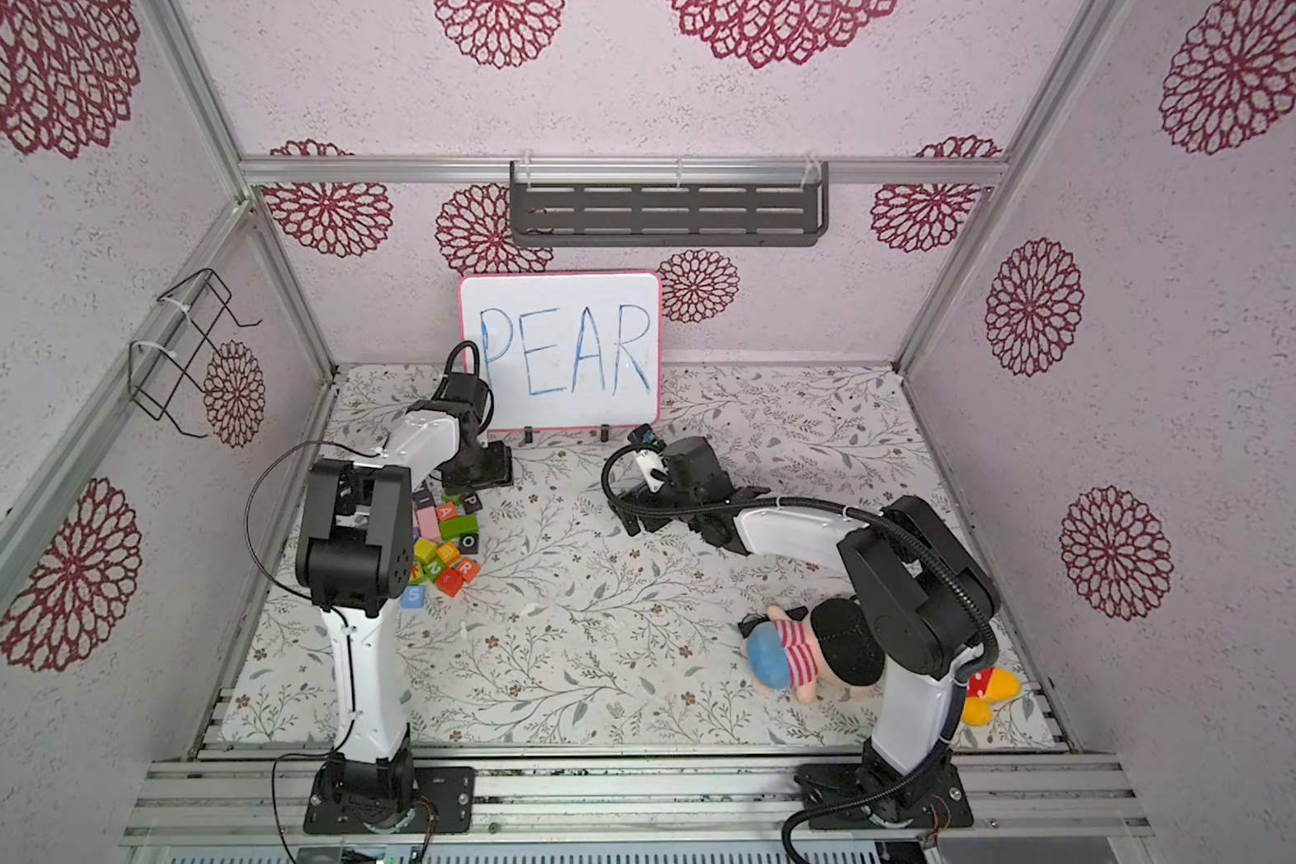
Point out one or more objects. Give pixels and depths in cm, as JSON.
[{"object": "long green block", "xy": [451, 529], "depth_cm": 99.5}, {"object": "yellow plush toy red dress", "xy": [987, 687], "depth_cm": 79.4}, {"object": "striped plush doll", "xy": [823, 650], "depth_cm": 80.6}, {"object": "pink framed whiteboard", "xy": [554, 352], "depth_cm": 107.0}]
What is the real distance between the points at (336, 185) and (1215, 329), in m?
1.166
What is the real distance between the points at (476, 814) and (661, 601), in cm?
37.0
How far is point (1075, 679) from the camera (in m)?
0.858
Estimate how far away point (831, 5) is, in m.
0.796
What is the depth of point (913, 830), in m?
0.730
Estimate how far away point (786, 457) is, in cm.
110.5
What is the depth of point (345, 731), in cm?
63.3
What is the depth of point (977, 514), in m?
1.074
